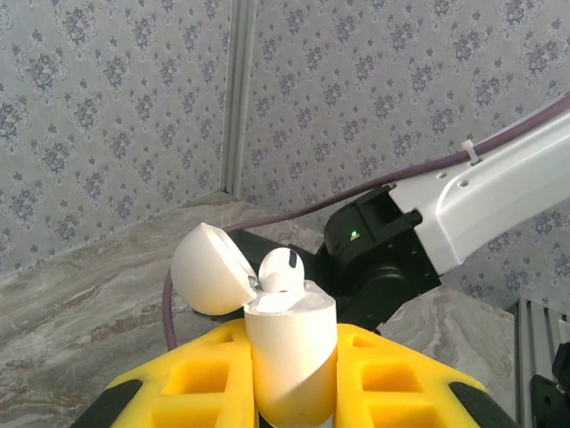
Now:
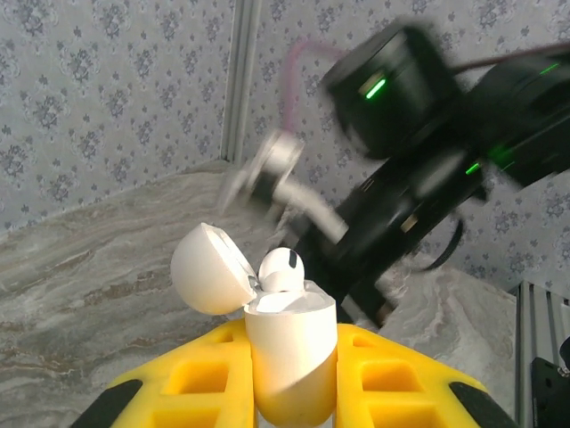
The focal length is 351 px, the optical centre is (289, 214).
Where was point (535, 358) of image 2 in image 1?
[534, 375]
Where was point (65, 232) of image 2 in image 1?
[72, 269]
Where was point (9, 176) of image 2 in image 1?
[19, 219]
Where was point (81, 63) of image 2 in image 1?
[87, 111]
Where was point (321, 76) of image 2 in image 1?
[312, 109]
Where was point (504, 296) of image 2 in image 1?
[501, 315]
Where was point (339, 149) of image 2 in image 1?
[333, 177]
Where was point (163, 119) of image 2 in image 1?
[164, 156]
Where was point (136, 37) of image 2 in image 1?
[137, 84]
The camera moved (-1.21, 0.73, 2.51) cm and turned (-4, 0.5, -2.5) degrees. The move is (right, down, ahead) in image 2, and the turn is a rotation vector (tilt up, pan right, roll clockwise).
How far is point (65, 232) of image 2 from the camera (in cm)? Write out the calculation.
In image 1: (72, 269)
Lens distortion: small
Without the rotation = (72, 269) rotated by (4, -0.5, 2.5) degrees = (68, 235)
Shift in x = 68 - 65 = 3 px, too small to triangulate
Estimated depth ≈ 54.4 cm
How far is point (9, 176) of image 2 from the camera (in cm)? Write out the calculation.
In image 1: (19, 219)
Lens distortion: small
Without the rotation = (19, 219) rotated by (4, -0.5, 2.5) degrees = (14, 182)
Shift in y = 182 - 176 = 6 px, too small to triangulate
Estimated depth ≈ 51.2 cm
